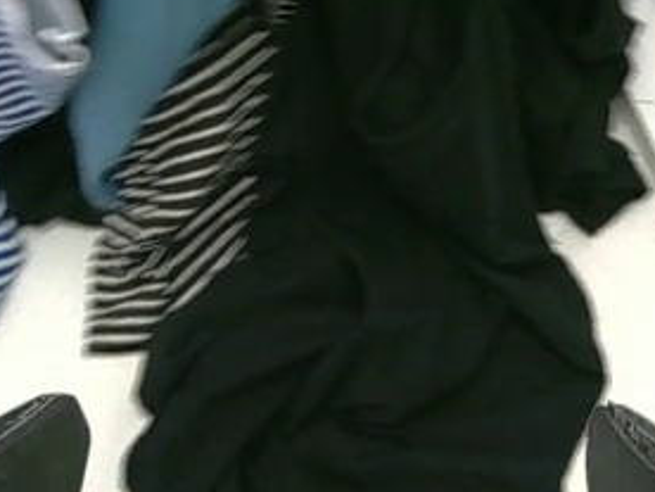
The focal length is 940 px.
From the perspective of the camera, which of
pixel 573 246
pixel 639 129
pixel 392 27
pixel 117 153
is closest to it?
pixel 392 27

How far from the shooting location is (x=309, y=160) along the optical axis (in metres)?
0.511

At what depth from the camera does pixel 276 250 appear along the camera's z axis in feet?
1.694

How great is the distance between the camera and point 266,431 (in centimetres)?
47.7

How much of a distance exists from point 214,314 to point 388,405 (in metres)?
0.102

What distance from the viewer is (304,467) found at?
0.475 m

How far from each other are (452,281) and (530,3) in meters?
0.152

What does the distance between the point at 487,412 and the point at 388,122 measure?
0.170 m

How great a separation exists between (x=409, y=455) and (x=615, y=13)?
0.267 m

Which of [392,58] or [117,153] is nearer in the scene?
[392,58]

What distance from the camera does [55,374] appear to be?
52.4 cm

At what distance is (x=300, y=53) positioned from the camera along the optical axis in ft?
1.579

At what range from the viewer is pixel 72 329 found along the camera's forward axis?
1.769 ft

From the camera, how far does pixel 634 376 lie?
0.527m

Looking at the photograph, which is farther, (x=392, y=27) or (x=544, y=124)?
(x=544, y=124)

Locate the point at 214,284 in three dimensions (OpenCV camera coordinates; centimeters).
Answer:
(-6.1, 2.1, 51.3)

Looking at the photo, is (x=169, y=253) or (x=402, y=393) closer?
(x=402, y=393)

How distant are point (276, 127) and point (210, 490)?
0.193 meters

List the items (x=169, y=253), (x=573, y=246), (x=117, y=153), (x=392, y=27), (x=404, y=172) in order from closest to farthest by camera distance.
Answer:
(x=392, y=27)
(x=404, y=172)
(x=117, y=153)
(x=169, y=253)
(x=573, y=246)

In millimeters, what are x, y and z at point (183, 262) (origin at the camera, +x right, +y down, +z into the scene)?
(-81, 10, 532)

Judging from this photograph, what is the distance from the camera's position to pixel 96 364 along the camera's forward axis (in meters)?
0.527

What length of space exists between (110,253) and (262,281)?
0.314 feet

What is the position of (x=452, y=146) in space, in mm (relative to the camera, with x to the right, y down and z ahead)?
(59, -47, 444)
